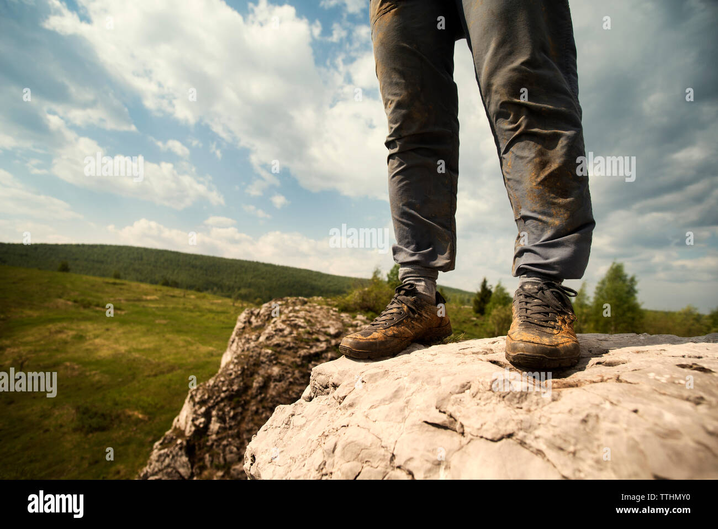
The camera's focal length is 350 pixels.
[INFO] the muddy sneaker near <399, 326> width: 90 mm.
[INFO] camera depth of the shoe sole near <397, 349>: 671 mm.
[INFO] Euclidean the muddy sneaker near <399, 326>–the shoe sole near <397, 349>: 44 mm.
[INFO] the muddy sneaker near <399, 326> depth: 667 mm.
